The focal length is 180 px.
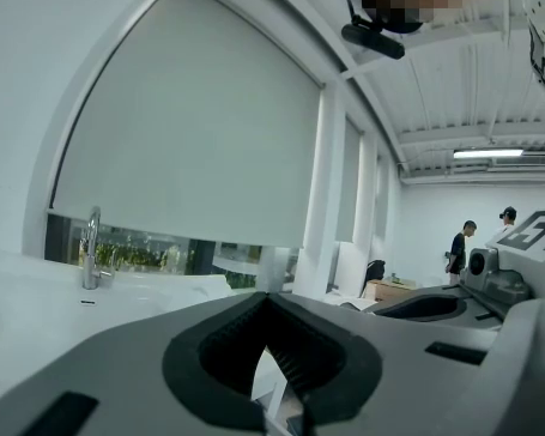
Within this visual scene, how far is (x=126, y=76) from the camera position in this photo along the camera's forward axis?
1.736 feet

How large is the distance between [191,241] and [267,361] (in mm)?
832

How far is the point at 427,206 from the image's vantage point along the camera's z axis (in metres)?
3.15

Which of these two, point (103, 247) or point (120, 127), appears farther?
point (103, 247)

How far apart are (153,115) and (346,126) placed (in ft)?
6.77

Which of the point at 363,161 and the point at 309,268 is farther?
the point at 363,161

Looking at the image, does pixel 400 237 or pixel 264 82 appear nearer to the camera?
pixel 264 82

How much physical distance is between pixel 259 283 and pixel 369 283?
119.3 cm

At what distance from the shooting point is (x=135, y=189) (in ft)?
2.13

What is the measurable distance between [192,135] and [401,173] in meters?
4.17

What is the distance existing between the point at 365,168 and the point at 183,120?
2.21 meters

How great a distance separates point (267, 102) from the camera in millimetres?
1104

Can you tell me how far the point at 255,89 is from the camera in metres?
1.03

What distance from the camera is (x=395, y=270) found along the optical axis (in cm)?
334.4

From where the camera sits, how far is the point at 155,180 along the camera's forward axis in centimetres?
70.3

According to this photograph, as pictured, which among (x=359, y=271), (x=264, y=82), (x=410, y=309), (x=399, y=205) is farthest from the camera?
(x=399, y=205)

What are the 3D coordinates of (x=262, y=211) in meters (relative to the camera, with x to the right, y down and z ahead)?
(-0.061, -0.042, 1.149)

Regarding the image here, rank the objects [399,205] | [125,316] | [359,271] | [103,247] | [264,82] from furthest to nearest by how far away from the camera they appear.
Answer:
[399,205], [359,271], [264,82], [103,247], [125,316]

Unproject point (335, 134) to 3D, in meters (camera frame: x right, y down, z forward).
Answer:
(0.564, -0.724, 1.452)

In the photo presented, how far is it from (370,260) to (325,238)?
1832 millimetres

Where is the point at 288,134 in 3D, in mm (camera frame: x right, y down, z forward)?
(120, -619, 1263)

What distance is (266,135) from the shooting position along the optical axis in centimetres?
111.9

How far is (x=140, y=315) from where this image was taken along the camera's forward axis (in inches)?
17.50
